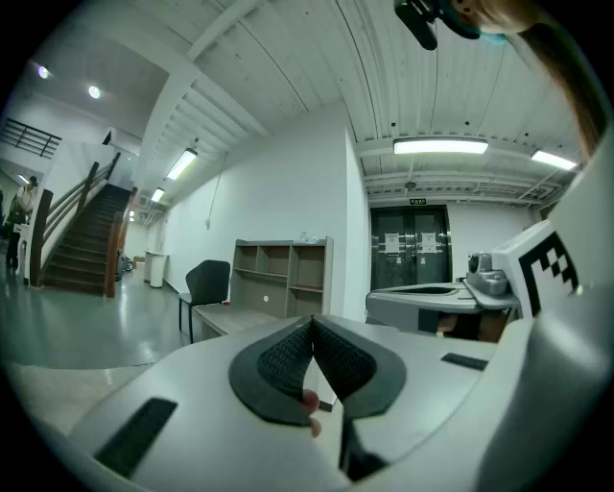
closer to camera (the surface at (403, 255) vs the desk at (236, 320)) ... the desk at (236, 320)
more distant of the surface at (408, 224) / the surface at (321, 199) ... the surface at (408, 224)
the surface at (306, 182) camera depth ... 3.8 ft
straight-line distance the surface at (321, 199) to the desk at (236, 320) ... 3.4 ft
the surface at (220, 197) distance from lens ... 5.9 ft
point-to-point distance the surface at (306, 182)–the surface at (408, 224) ... 9.9 ft
